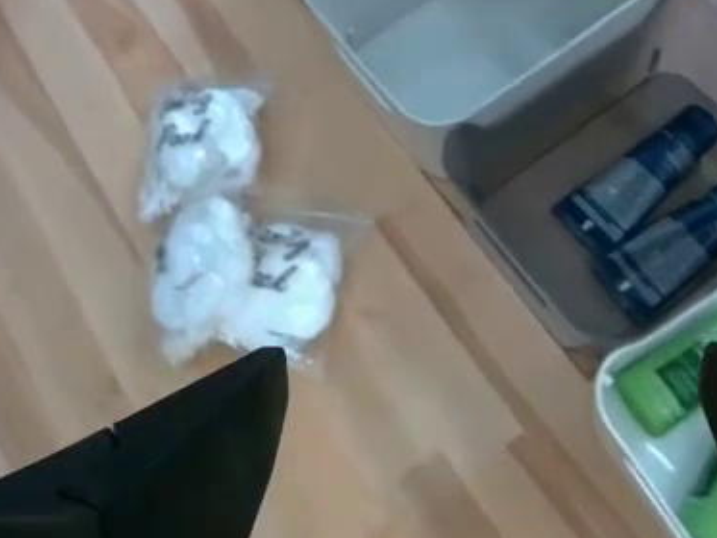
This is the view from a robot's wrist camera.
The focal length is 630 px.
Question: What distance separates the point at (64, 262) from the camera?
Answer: roughly 42.8 centimetres

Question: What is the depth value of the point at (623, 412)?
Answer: roughly 31.5 centimetres

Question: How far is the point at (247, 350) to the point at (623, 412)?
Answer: roughly 21.2 centimetres

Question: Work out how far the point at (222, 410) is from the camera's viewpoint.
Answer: roughly 8.6 centimetres

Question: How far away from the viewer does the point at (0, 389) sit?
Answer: roughly 40.7 centimetres

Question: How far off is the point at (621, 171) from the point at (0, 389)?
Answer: roughly 39.2 centimetres

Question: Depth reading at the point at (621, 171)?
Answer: roughly 35.0 centimetres

